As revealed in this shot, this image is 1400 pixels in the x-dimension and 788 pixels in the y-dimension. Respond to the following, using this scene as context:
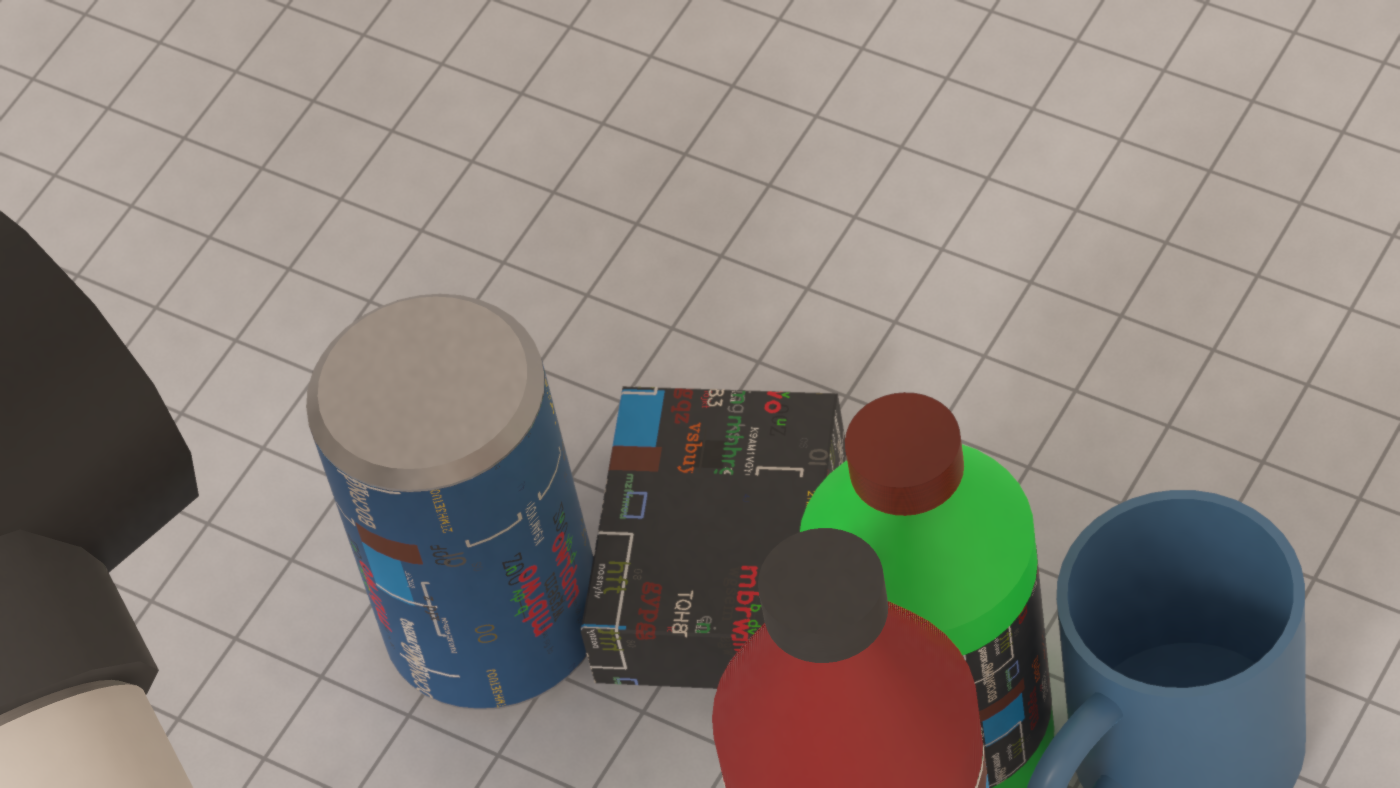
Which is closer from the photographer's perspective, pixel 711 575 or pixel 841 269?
pixel 711 575

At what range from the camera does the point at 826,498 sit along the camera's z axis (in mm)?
1082

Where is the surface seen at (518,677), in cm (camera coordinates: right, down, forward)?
(-5.2, 8.2, 117.6)

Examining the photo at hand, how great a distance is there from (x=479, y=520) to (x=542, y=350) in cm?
16.2

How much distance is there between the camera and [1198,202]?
126.8cm

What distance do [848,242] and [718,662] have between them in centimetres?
16.7

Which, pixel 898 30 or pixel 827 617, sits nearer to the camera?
pixel 827 617

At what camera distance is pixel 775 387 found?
1247 millimetres

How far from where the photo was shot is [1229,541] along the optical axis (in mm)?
1122

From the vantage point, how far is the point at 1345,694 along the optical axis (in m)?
1.16

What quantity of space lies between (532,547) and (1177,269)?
24.2cm

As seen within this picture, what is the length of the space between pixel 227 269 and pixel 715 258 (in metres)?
0.16

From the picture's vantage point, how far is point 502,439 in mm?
1098

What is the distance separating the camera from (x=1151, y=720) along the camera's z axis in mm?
1087

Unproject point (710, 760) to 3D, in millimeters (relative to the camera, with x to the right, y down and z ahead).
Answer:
(3, 105, 1172)

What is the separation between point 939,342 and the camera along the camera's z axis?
1.25m
